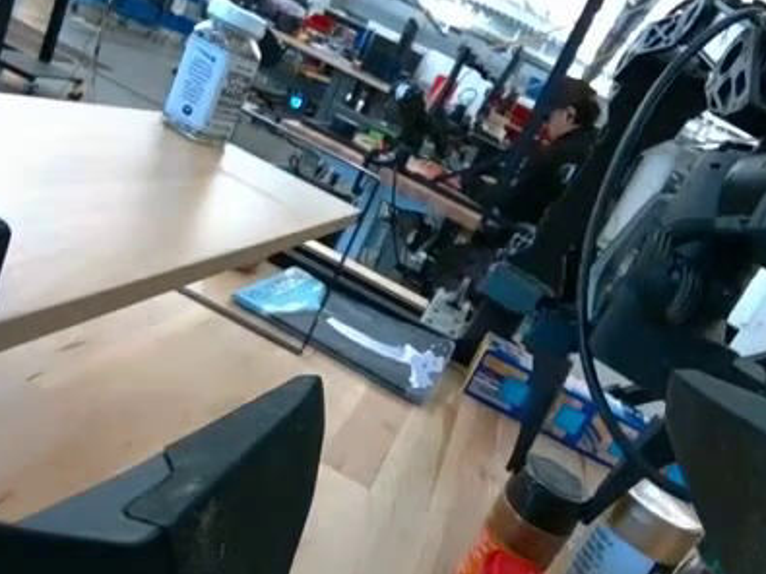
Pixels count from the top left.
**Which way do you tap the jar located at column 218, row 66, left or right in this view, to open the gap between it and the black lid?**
Left

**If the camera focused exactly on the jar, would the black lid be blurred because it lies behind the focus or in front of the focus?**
In front of the focus

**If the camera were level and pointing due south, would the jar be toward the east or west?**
East

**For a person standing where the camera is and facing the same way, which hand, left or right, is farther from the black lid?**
Left

